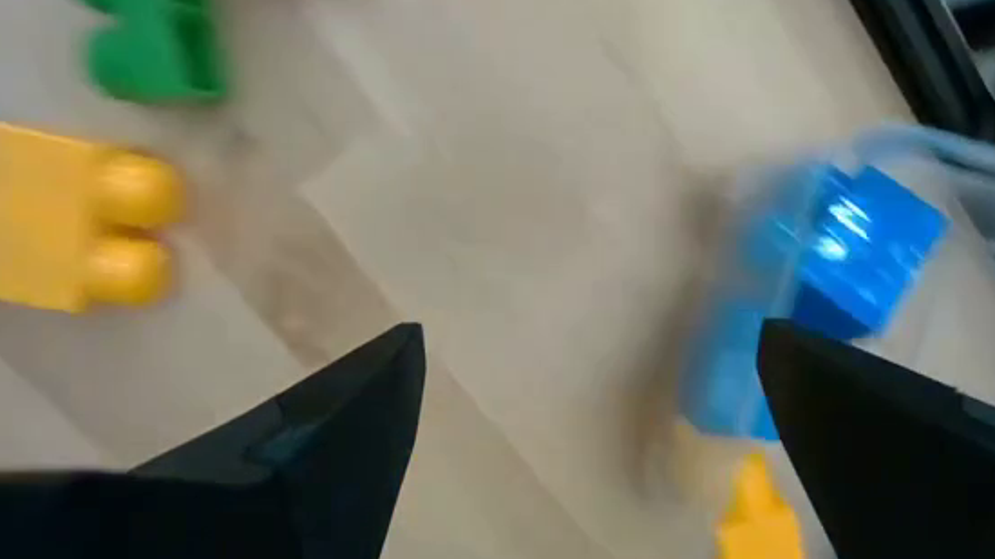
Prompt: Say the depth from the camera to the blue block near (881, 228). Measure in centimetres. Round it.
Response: about 22cm

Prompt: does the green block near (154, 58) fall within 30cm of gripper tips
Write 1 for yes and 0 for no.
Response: 1

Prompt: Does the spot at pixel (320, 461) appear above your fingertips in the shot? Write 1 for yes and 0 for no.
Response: 0

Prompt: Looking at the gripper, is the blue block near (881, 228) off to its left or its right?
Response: right

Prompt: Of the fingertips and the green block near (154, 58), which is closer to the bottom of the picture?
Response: the fingertips

